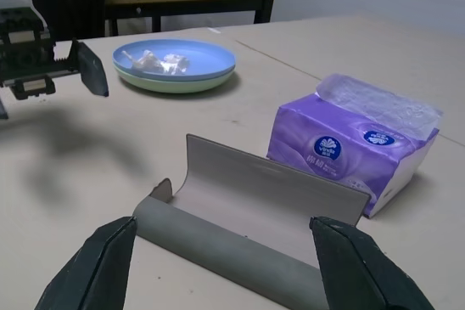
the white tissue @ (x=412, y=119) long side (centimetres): 11
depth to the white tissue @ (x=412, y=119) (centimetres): 28
